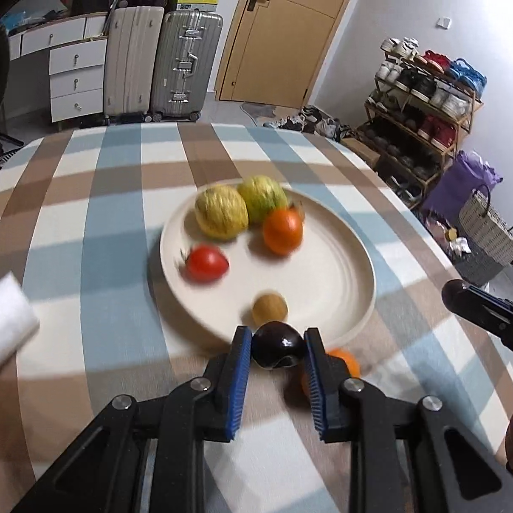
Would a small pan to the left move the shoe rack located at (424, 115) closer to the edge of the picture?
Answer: yes
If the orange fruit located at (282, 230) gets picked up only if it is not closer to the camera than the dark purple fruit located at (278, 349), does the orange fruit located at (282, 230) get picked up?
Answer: yes
